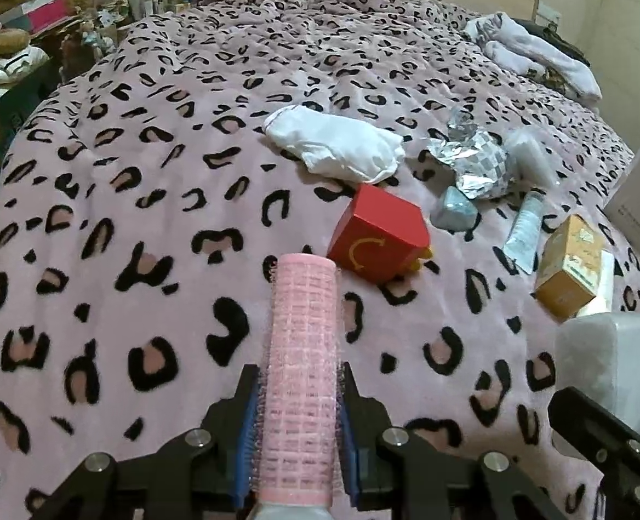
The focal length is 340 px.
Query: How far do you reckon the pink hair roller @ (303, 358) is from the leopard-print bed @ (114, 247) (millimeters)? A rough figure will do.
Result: About 194 millimetres
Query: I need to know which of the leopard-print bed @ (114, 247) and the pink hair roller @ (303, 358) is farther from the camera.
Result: The leopard-print bed
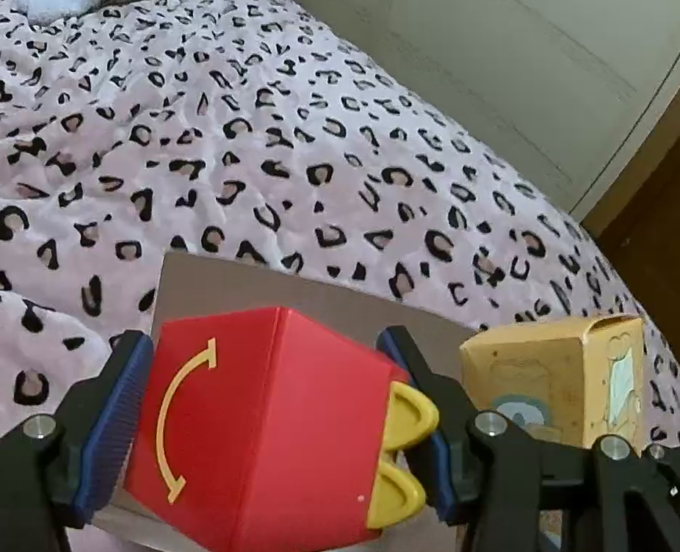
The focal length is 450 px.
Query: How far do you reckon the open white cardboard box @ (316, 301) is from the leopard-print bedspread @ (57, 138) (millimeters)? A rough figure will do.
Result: About 393 millimetres
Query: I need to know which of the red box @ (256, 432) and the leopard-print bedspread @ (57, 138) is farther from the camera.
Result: The leopard-print bedspread
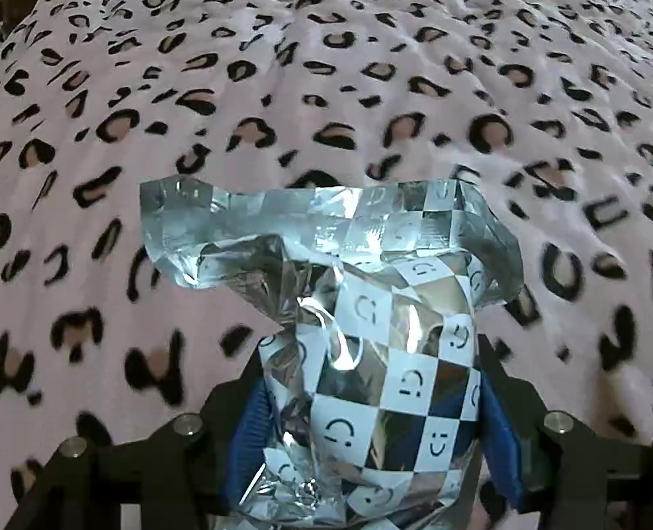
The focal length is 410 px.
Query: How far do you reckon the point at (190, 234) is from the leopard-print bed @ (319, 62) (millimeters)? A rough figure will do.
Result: About 271 millimetres
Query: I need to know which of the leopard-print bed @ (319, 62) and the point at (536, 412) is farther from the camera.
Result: The leopard-print bed @ (319, 62)
